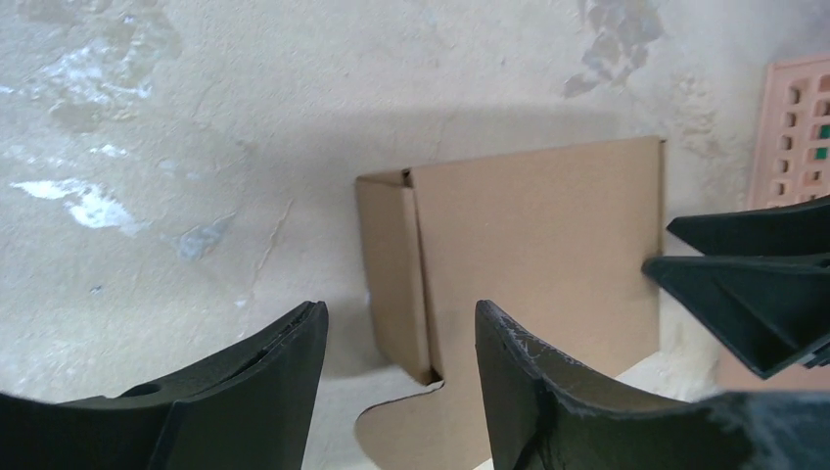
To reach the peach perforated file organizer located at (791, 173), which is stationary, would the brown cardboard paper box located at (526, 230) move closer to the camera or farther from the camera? farther
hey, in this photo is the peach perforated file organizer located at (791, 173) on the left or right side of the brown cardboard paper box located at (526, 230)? right
